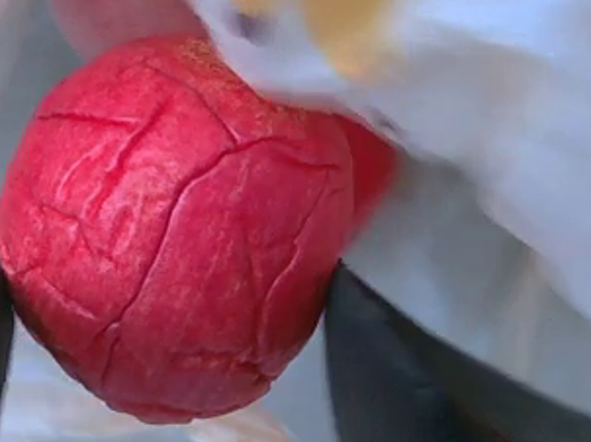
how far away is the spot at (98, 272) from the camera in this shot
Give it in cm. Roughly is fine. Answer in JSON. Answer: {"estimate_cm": 12}
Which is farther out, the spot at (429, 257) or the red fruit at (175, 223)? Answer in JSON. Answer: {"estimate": "spot at (429, 257)"}
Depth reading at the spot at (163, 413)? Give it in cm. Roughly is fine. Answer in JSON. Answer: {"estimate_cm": 13}
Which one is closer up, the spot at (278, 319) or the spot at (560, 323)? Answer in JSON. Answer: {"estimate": "spot at (278, 319)"}
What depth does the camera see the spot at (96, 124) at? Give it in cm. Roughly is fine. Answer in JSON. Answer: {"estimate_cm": 12}
